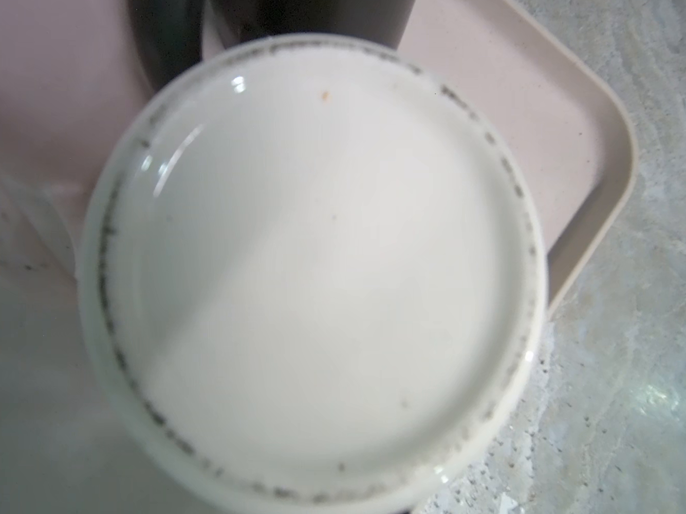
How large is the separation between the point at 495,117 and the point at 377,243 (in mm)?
123

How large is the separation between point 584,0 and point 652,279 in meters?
0.129

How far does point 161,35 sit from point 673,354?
0.706 feet

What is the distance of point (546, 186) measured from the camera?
15.3cm

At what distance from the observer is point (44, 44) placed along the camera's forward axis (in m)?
0.074

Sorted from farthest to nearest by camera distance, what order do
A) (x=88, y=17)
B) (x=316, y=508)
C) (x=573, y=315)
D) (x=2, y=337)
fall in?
(x=573, y=315)
(x=2, y=337)
(x=88, y=17)
(x=316, y=508)

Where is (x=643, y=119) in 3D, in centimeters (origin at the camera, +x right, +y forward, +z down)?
(14.2, 16.8, -6.0)

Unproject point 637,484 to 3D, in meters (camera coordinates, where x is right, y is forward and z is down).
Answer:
(0.123, 0.140, 0.089)

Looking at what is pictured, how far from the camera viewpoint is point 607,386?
14.5 cm

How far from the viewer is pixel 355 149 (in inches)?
2.57

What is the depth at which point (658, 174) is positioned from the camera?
16.4 cm

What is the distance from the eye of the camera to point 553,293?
13.8cm

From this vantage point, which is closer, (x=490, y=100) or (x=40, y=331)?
(x=40, y=331)

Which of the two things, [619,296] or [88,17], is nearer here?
[88,17]

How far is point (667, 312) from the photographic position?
153 millimetres

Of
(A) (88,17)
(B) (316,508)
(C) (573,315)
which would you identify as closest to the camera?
(B) (316,508)

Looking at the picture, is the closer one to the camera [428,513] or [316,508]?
[316,508]

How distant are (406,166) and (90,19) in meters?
0.074

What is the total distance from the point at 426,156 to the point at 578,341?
128 mm

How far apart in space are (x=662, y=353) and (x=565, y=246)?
6.2 cm

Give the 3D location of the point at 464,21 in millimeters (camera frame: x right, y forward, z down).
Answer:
(55, 162, -99)

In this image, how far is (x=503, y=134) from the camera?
155mm

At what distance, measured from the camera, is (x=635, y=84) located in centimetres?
17.1
